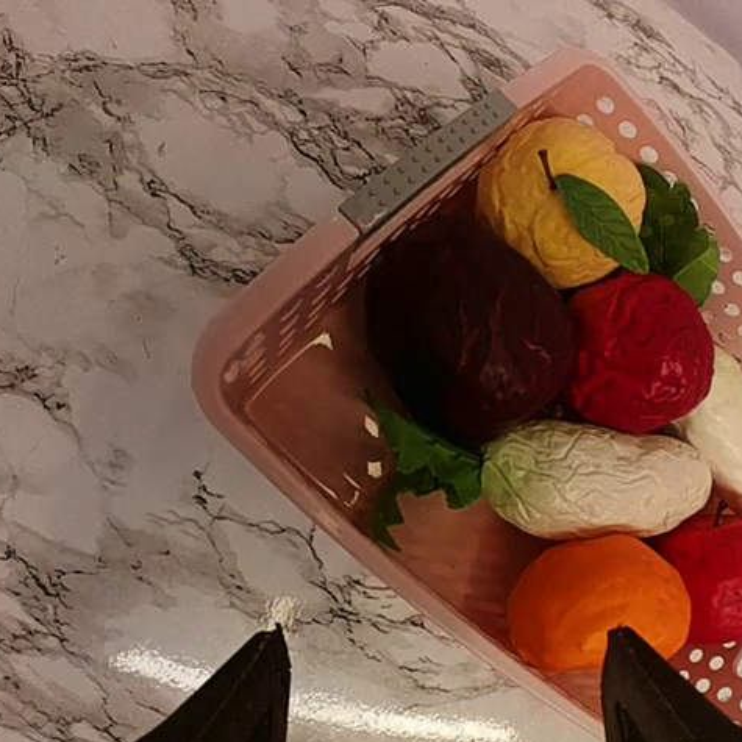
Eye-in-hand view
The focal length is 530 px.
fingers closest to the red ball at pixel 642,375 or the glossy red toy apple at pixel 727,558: the red ball
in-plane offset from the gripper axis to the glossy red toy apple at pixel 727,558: right: 5.2in and down: 2.9in
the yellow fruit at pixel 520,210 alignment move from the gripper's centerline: right: 1.2in and up: 2.7in
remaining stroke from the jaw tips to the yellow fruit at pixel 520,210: 5.6in
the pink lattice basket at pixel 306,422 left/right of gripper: left
